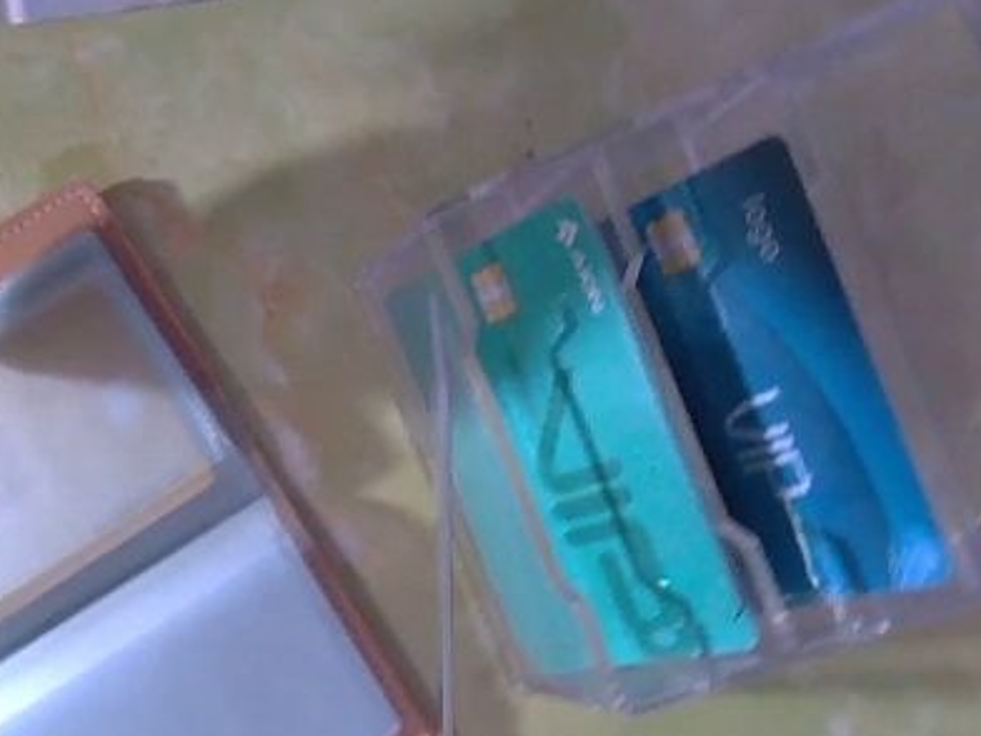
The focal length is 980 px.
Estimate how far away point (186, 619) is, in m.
0.215
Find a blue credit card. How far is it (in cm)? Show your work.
Location: (742, 294)
Endpoints: (696, 175), (862, 591)
Size in the image = sqrt((862 - 696)^2 + (591 - 175)^2) = 448 px
Actual size: about 8.4 cm
Distance from the camera = focal length * actual size / size in the image = 980 * 8.4 / 448 = 18.4 cm
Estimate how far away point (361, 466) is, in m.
0.228
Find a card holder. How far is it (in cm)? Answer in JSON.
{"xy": [48, 544], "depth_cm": 21.5}
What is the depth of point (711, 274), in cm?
18.5
